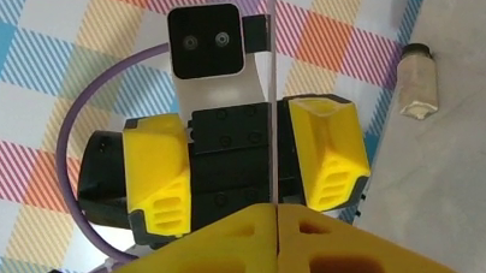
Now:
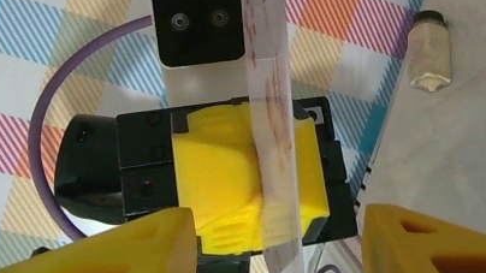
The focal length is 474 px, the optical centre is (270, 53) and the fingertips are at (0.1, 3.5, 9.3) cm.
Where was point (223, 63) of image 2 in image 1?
[226, 76]
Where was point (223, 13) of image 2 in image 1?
[225, 36]
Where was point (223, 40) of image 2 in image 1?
[226, 57]
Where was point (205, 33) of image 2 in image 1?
[210, 51]
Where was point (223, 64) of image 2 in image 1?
[226, 77]
